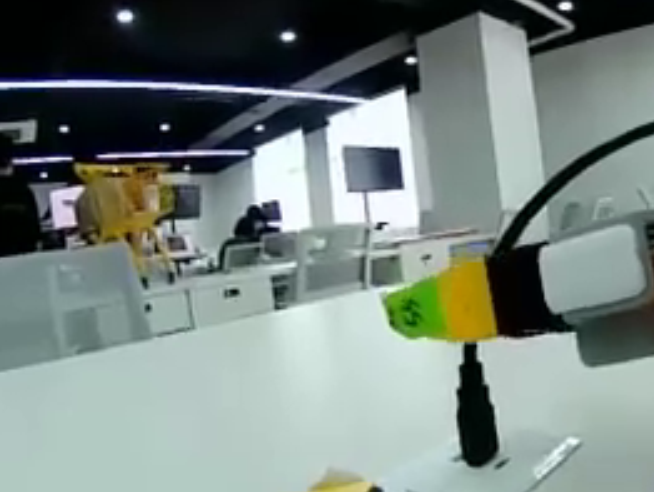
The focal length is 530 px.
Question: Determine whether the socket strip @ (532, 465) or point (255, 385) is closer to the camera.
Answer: socket strip @ (532, 465)

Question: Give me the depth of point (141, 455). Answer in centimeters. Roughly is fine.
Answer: 28

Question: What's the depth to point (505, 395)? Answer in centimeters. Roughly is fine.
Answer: 29

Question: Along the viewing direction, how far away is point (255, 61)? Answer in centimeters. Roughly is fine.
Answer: 531

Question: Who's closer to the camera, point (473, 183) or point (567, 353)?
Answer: point (567, 353)

